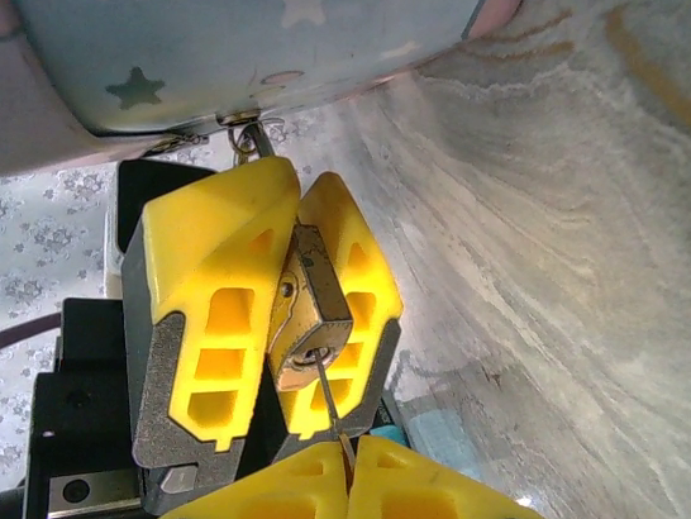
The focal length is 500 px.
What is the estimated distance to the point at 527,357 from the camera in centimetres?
9.9

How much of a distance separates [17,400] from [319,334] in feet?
2.58

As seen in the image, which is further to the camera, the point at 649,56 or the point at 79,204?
the point at 79,204

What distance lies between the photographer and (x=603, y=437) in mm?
77

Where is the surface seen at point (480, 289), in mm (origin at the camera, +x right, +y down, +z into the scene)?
(31, 7, 115)

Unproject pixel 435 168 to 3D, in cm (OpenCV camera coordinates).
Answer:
(2.2, -2.2, 12.2)

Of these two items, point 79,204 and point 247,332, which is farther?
point 79,204

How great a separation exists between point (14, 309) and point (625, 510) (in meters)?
0.78

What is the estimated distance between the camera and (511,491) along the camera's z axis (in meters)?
0.13

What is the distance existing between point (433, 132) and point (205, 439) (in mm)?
88

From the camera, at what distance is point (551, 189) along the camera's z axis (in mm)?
73

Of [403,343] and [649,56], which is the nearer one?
[649,56]

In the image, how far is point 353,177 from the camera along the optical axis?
254mm

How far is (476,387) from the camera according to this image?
14.1cm

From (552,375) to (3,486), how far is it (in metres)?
0.89

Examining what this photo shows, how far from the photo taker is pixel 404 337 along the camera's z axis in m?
0.24

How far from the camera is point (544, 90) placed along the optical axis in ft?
0.22

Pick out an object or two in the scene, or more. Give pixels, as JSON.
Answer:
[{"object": "pastel starred tin box", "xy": [252, 38]}, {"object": "key", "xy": [332, 410]}]
